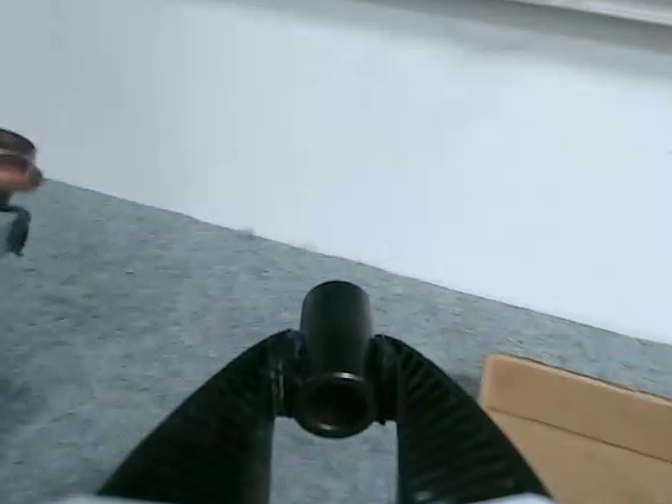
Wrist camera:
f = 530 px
For the log: distance between the point at <347, 45> and the point at <493, 32> in centimeters? Answer: That's roughly 11.6 cm.
What's the length of the vector from the point at <96, 345> to the point at <96, 152> in centimeters? Answer: 28.6 cm
Is the point at <78, 178> more in the foreground than the point at <493, 32>? (Y/N) Answer: N
distance camera the point at <347, 45>
[centimeters] Answer: 43.4 cm or so.
Please verify whether the lens is less than 20 cm from the point at <587, 94>. (Y/N) Answer: N
Find the distance between the point at <374, 31> and the camera. [centimeters] Answer: Close to 42.2 cm.
